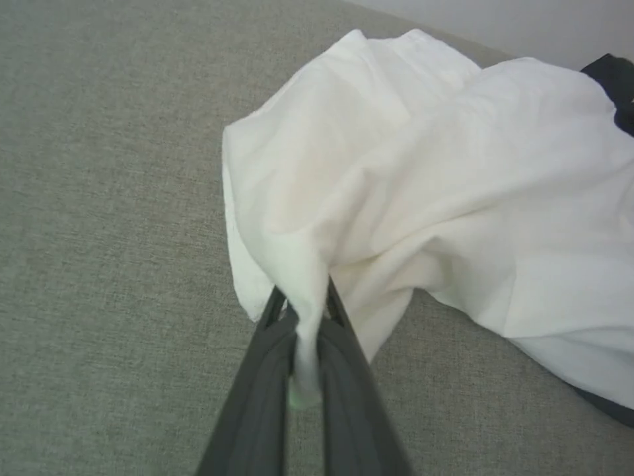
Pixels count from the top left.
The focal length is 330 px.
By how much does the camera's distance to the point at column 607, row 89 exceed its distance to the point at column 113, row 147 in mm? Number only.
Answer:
98
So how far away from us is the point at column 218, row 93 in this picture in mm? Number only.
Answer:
217
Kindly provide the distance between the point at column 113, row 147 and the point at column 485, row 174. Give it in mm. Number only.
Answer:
212
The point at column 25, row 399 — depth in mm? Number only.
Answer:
140
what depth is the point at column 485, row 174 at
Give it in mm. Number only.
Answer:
179
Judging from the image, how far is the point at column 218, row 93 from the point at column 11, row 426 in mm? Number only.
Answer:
209
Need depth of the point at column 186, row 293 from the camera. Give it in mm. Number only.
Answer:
164
